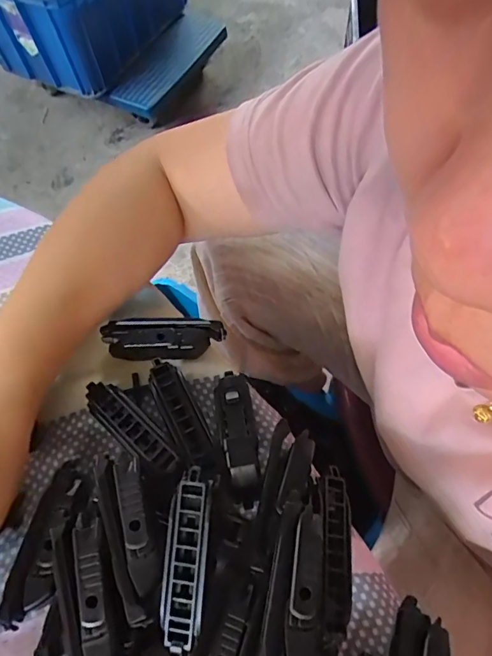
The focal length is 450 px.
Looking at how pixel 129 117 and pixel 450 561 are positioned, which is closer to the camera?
pixel 450 561

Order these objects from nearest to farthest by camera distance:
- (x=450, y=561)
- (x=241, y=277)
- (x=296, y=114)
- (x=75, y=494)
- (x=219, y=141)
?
(x=75, y=494) → (x=296, y=114) → (x=219, y=141) → (x=450, y=561) → (x=241, y=277)

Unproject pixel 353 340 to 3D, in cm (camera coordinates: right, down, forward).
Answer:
(8.5, 1.0, 35.4)

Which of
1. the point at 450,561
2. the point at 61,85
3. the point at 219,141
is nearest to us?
the point at 219,141

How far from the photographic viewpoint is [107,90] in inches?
58.86

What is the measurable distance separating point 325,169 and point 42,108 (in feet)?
5.773

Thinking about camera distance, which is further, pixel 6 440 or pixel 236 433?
pixel 236 433

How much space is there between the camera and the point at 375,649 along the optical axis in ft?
0.740

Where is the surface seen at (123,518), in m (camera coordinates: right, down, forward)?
(-0.060, 0.093, 0.217)

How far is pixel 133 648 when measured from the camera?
211 millimetres

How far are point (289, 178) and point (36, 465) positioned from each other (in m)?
0.235

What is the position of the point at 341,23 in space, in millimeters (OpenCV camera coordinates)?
(432, -1383, 2032)

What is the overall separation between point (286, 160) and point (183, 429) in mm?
174

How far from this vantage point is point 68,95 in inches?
63.43

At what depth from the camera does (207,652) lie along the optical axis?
0.210 metres

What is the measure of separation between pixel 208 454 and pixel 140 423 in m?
0.043

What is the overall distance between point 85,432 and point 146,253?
5.03 inches

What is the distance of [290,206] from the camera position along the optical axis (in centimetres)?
29.2

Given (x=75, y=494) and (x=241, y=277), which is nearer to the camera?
(x=75, y=494)

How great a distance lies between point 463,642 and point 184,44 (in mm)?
1823

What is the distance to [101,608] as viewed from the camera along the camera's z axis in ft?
0.657

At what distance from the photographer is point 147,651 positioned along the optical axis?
21.0 cm

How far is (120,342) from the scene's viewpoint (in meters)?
0.285
